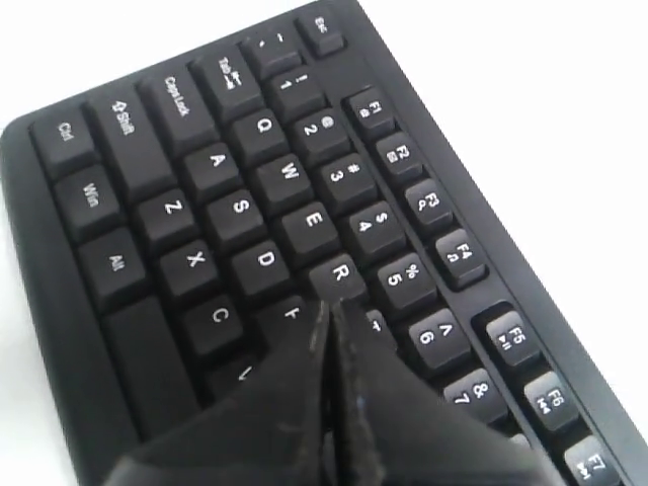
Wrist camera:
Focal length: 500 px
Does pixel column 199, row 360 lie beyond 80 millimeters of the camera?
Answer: Yes
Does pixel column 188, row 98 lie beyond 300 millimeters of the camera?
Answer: No
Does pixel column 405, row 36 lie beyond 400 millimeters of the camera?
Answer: No
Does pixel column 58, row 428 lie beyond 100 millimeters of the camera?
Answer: Yes
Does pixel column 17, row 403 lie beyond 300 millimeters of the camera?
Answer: No
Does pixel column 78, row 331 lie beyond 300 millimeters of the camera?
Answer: No
